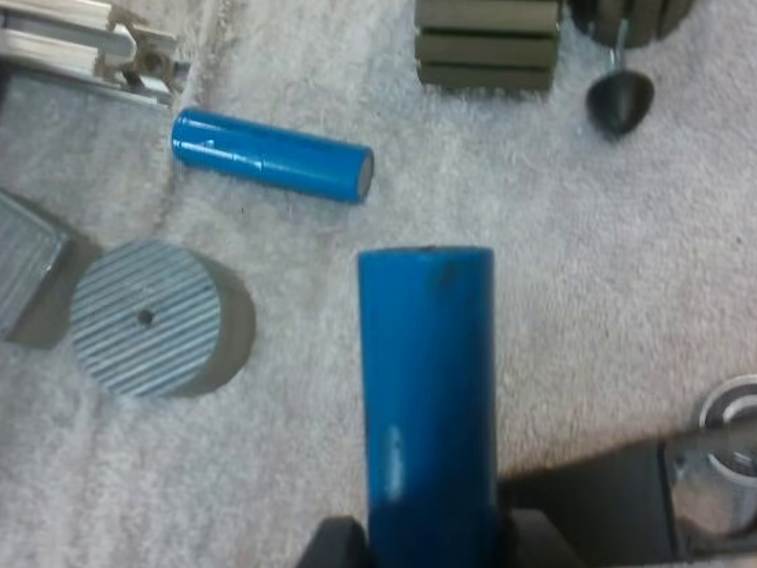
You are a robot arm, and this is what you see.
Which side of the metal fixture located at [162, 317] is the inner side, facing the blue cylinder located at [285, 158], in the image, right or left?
right
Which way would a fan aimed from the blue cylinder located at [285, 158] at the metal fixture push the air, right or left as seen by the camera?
left
